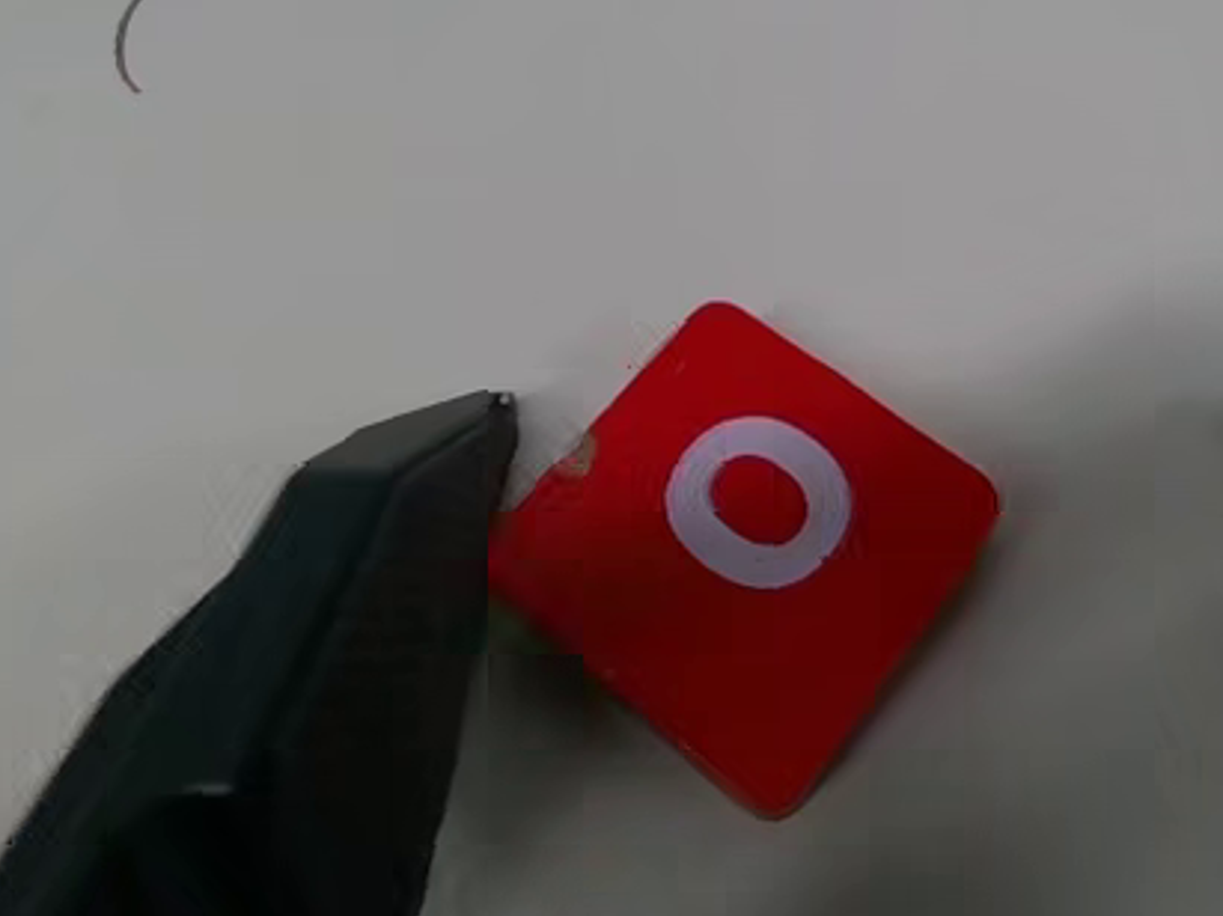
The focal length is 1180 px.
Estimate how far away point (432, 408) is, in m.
0.086
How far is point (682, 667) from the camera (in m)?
0.087
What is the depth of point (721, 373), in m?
0.097
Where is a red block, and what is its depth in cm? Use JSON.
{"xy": [751, 542], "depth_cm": 9.1}
